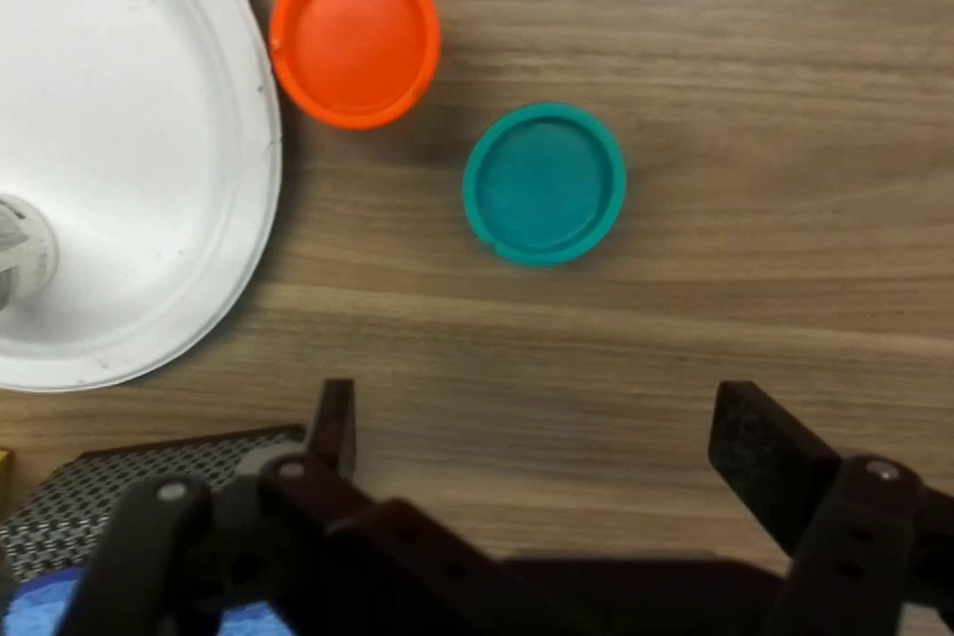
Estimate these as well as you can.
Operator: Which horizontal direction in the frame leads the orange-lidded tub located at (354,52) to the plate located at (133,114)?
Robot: Left.
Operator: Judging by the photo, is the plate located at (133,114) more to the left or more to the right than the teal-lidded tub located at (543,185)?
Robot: Left.
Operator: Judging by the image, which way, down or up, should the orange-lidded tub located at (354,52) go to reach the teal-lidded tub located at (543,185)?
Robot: Down.
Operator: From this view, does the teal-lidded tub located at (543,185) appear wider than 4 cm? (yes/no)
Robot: Yes.
